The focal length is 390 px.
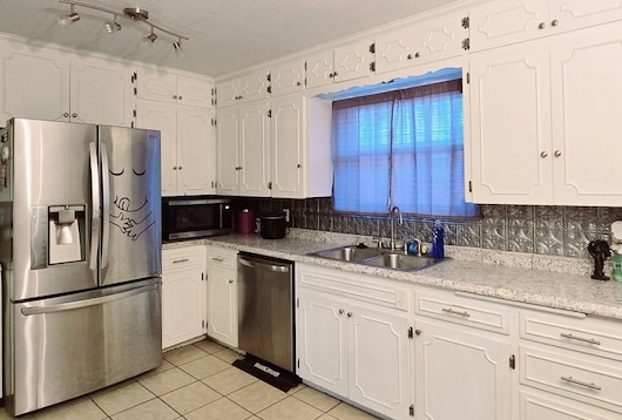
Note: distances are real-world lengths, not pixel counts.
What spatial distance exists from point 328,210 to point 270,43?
1.43m

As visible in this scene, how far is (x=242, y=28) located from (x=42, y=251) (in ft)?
6.33

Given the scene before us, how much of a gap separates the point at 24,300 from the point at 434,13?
3.03 meters

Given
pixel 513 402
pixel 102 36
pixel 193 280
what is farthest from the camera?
pixel 193 280

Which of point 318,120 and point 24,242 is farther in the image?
point 318,120

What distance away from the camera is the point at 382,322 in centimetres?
232

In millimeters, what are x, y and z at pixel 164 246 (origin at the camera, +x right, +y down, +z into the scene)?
(-1232, 311, 3270)

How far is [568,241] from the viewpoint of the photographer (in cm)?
219

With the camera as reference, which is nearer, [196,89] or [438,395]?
[438,395]

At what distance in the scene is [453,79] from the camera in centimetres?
257

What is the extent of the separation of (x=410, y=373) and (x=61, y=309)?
2.17 meters

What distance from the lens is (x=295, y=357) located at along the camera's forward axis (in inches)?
111

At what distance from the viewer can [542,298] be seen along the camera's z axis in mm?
1752

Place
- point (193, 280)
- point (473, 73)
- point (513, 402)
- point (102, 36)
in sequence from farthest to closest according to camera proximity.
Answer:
point (193, 280)
point (102, 36)
point (473, 73)
point (513, 402)

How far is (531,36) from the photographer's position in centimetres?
203

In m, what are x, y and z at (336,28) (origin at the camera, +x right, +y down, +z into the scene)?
(0.17, -1.23, 2.65)

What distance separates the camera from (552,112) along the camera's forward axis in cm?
198

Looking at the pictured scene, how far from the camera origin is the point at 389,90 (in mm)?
2929

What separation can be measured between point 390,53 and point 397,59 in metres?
0.07

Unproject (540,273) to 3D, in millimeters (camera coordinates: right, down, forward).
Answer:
(1258, 350, 2169)

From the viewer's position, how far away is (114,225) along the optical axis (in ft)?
8.72

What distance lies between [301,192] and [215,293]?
1201 mm

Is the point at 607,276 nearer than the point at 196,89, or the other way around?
the point at 607,276
